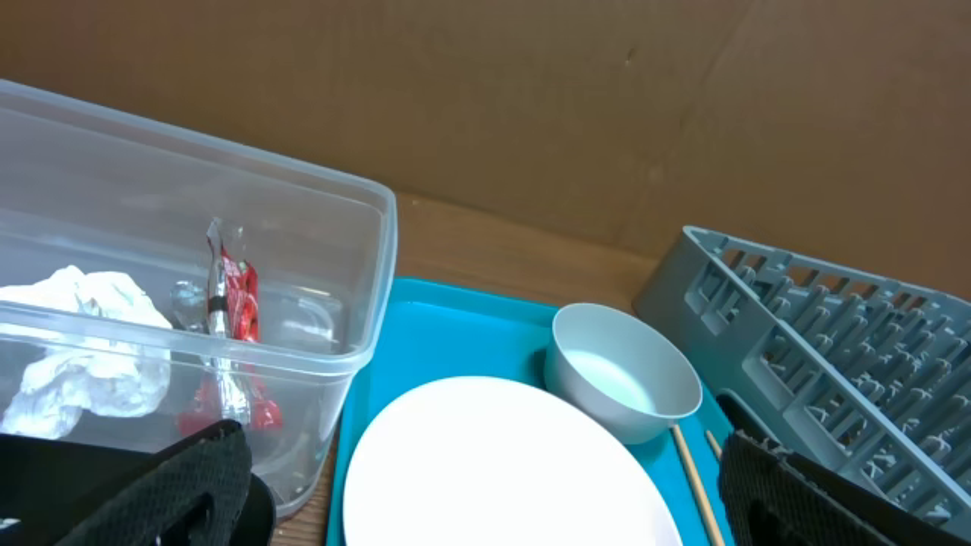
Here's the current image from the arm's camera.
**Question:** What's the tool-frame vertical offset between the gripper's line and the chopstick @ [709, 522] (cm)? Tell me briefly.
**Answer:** Shift 20.8 centimetres down to line up.

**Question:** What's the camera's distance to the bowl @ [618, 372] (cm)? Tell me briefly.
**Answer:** It's roughly 41.1 centimetres from the lens.

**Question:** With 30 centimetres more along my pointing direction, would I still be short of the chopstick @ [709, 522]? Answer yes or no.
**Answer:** No

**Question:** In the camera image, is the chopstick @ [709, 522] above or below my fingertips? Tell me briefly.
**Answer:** In the camera image, the chopstick @ [709, 522] is below the fingertips.

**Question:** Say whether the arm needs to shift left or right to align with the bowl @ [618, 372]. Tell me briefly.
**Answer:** Right, that's it.

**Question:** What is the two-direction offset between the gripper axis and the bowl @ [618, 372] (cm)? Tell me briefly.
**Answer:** It's 11.0 centimetres right and 18.2 centimetres down.

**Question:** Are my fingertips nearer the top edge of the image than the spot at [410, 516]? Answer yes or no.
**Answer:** Yes.

